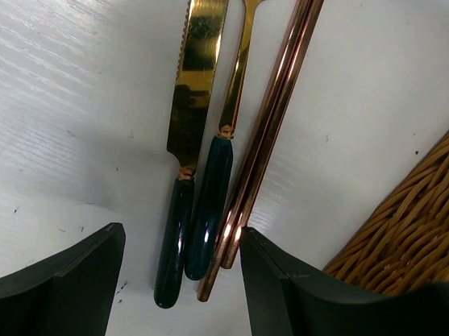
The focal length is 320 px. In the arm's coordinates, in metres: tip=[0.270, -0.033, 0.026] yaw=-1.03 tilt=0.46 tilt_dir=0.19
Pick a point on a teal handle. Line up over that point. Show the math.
Teal handle: at (218, 171)
Where the gripper would land: (176, 221)
Offset right in the image: about 0.020 m
Offset up in the image: about 0.025 m
Image right, in the arm's axes = (cos(yaw), sin(yaw)) = (cos(-1.03), sin(-1.03)) = (0.515, -0.857)
Image up, in the arm's axes = (-sin(yaw), cos(yaw)) = (0.857, 0.515)
Move = offset right * image right + offset up * image up = 0.020 * (0.515, -0.857) + 0.025 * (0.857, 0.515) = (0.032, -0.004) m
Goal = tip + move = (0.270, -0.033) + (0.032, -0.004) = (0.302, -0.037) m
Distance to move = sqrt(0.032^2 + (-0.004)^2) = 0.032 m
Lined up before moving (within 0.02 m)? 0.032 >= 0.02, so no
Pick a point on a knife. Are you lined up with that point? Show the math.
Knife: at (206, 14)
Where the gripper would land: (176, 221)
Offset right in the image: about 0.014 m
Offset up in the image: about 0.091 m
Image right, in the arm's axes = (cos(yaw), sin(yaw)) = (cos(-1.03), sin(-1.03)) = (0.515, -0.857)
Image up, in the arm's axes = (-sin(yaw), cos(yaw)) = (0.857, 0.515)
Move = offset right * image right + offset up * image up = 0.014 * (0.515, -0.857) + 0.091 * (0.857, 0.515) = (0.085, 0.035) m
Goal = tip + move = (0.270, -0.033) + (0.085, 0.035) = (0.355, 0.002) m
Distance to move = sqrt(0.085^2 + 0.035^2) = 0.092 m
Lined up (within 0.02 m)? 0.092 >= 0.02, so no
